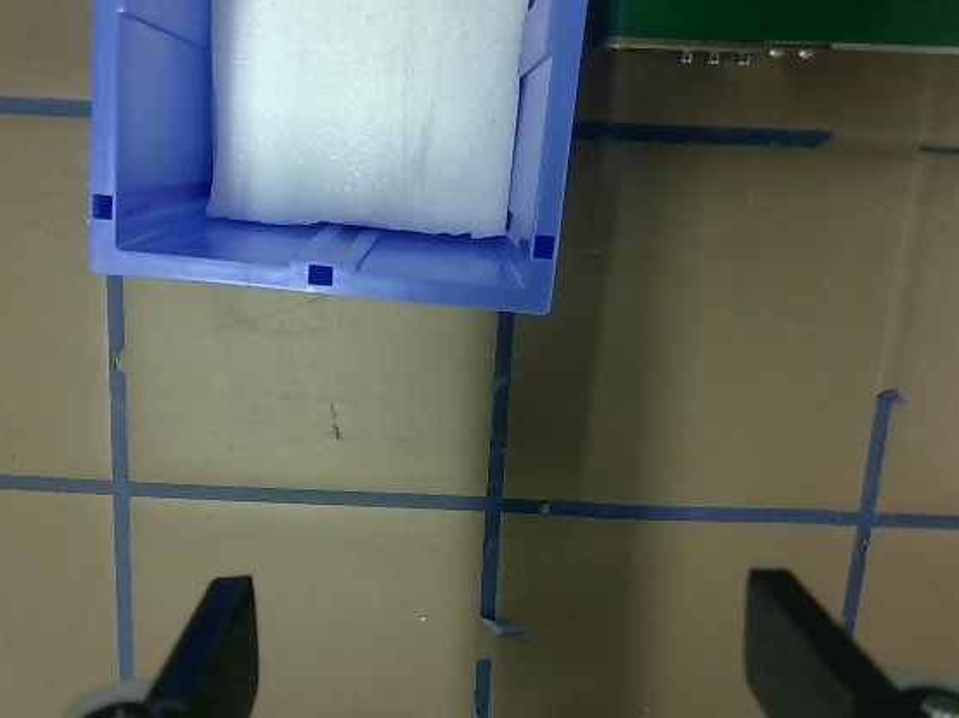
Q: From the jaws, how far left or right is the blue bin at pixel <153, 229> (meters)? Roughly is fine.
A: Left by 0.15 m
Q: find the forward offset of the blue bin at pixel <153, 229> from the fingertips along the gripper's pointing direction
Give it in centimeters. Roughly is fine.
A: About 23 cm
